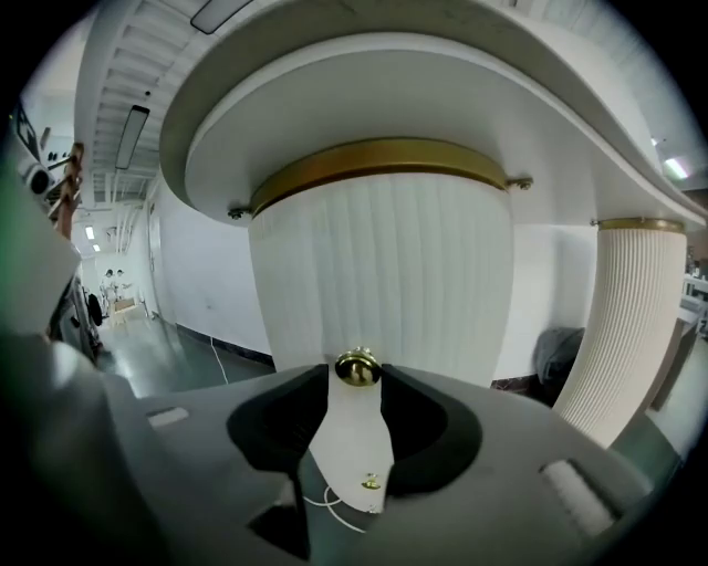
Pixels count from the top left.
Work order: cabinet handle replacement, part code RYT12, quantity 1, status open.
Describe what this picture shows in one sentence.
A dark two-jawed gripper is positioned at a gold knob in front of a white ribbed piece of furniture with gold trim, in a room with white walls and a greenish-grey floor.
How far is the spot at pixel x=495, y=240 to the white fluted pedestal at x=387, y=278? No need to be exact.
9 cm.
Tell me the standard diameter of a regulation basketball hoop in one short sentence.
A regulation basketball hoop is 18 inches (about 46 cm) in diameter.
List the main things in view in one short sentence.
In view are a gripper, gold knobs, white ribbed furniture with gold bands, a white cable, white walls and ceiling lights.
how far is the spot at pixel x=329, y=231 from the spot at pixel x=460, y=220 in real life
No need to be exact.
9 cm.
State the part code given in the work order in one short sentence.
The part code is RYT12.
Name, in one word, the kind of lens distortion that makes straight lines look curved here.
Fisheye
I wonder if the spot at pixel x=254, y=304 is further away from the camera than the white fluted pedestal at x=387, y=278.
Yes.
